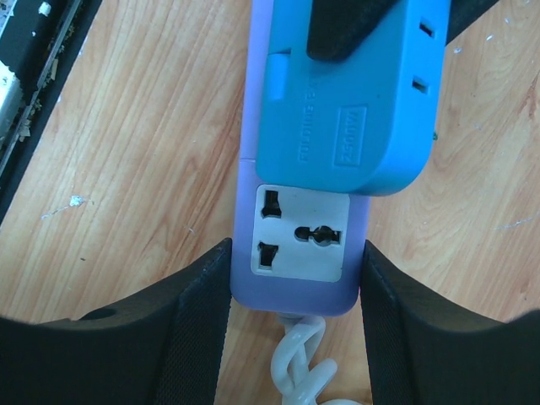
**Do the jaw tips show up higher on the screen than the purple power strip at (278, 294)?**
yes

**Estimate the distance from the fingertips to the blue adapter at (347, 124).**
7.5 cm

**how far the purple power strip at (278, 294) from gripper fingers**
2.2 cm

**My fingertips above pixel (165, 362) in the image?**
yes

